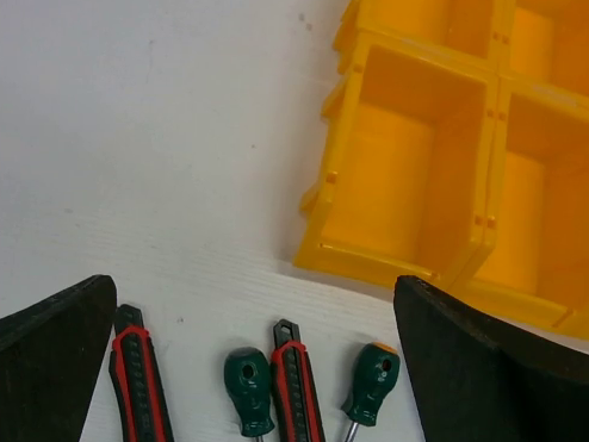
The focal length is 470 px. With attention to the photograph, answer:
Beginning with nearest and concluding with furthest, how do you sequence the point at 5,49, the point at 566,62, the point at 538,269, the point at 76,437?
the point at 76,437 < the point at 5,49 < the point at 538,269 < the point at 566,62

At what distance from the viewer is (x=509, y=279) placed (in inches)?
16.39

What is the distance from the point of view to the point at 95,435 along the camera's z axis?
12.17 inches

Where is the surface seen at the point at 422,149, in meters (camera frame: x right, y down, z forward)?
(0.115, -0.064, 0.426)

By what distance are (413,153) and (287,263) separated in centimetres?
15.5

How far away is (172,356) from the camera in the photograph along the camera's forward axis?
0.334 meters

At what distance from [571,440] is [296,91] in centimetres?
37.7

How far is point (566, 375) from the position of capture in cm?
6.8

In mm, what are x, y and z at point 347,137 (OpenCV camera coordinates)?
(36, -58, 327)

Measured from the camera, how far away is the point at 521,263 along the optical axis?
42.4cm

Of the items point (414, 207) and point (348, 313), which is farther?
point (414, 207)

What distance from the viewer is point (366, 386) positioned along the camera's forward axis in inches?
13.39

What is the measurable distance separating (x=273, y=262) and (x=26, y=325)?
277 mm

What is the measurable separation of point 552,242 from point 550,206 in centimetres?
3.7

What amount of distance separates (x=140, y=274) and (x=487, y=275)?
0.291 m

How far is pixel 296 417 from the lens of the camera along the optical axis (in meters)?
0.331

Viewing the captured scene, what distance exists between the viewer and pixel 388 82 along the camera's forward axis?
1.267ft

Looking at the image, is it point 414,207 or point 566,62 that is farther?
point 566,62

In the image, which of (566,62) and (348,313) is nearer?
(348,313)

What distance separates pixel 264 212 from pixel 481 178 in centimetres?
16.5

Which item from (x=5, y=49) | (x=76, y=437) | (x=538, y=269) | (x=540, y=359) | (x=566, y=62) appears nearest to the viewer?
(x=540, y=359)

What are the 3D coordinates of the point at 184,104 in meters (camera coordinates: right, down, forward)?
(-0.091, -0.096, 0.382)

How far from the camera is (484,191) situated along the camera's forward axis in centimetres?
34.3
